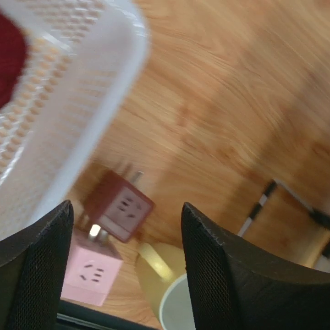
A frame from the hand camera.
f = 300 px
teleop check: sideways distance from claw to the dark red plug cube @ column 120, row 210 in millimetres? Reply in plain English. The lateral offset of the dark red plug cube @ column 120, row 210 from the gripper fingertips is 8 millimetres left.
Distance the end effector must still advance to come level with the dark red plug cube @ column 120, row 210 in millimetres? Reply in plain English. Projected onto the approach axis, the distance from the fingertips to the dark red plug cube @ column 120, row 210 comes to 90 millimetres.
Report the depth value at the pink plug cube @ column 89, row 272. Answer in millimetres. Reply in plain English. The estimated depth of the pink plug cube @ column 89, row 272 from the camera is 321 millimetres.
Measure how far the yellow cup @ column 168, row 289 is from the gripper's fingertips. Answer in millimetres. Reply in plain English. The Euclidean distance from the gripper fingertips to the yellow cup @ column 168, row 289 is 193 millimetres.
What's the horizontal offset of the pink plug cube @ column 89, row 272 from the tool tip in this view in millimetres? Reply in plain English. Taken left-right from the claw, the pink plug cube @ column 89, row 272 is located 42 millimetres left.
